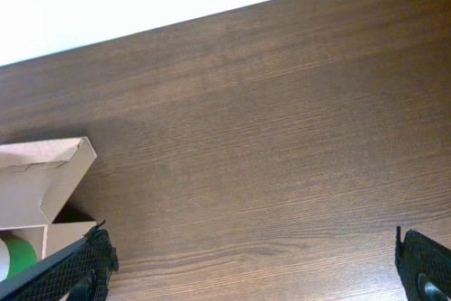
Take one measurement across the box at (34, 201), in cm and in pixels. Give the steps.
Physical size ≈ 16.8 cm
Edge pixels: (34, 141), (34, 247)
Size in pixels = 247 − 141 = 106 px
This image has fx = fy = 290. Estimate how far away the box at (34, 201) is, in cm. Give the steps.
Distance from the camera = focal length × physical size / size in pixels = 290 × 16.8 / 106 = 46.0 cm
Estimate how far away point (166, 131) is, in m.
0.487
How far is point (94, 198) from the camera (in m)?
0.470
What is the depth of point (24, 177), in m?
0.452
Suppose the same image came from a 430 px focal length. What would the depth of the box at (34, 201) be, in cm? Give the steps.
Distance from the camera = focal length × physical size / size in pixels = 430 × 16.8 / 106 = 68.2 cm
